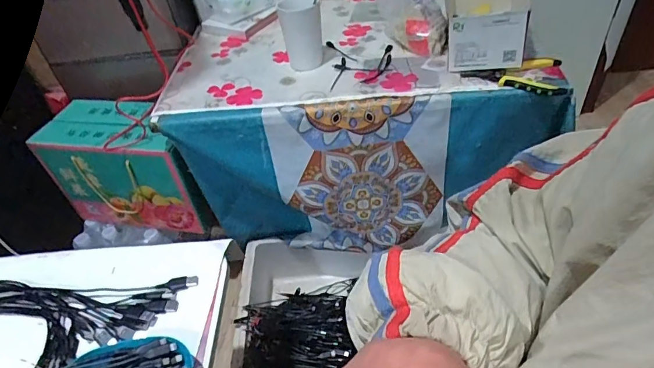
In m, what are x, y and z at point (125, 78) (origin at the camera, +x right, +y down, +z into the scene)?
(-0.449, -0.234, 0.953)

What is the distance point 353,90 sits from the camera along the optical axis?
0.750m

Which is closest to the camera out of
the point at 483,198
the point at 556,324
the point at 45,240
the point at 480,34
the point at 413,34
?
the point at 556,324

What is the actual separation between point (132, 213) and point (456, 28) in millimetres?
754

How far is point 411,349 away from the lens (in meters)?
0.187

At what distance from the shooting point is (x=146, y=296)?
48.6 centimetres

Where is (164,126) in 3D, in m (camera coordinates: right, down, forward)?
(-0.279, -0.099, 0.734)

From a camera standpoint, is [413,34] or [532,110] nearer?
[532,110]

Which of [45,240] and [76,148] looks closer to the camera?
[76,148]

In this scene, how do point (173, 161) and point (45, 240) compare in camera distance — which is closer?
point (173, 161)

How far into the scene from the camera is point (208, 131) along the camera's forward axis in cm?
74.0

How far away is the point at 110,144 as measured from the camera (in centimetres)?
81.7

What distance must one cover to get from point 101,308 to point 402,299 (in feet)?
1.225

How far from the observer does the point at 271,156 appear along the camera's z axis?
2.581 ft

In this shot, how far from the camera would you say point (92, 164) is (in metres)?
0.858

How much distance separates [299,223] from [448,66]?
46.6 centimetres

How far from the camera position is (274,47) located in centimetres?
90.9

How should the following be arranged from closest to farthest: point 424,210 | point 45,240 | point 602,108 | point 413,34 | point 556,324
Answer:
point 556,324, point 413,34, point 424,210, point 45,240, point 602,108

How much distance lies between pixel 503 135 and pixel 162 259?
1.949 feet

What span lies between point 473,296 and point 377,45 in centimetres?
70.4

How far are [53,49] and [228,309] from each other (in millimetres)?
707

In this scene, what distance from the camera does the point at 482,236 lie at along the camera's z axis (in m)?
0.334

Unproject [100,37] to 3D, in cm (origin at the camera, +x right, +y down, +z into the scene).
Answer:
(-46.3, -30.0, 87.6)
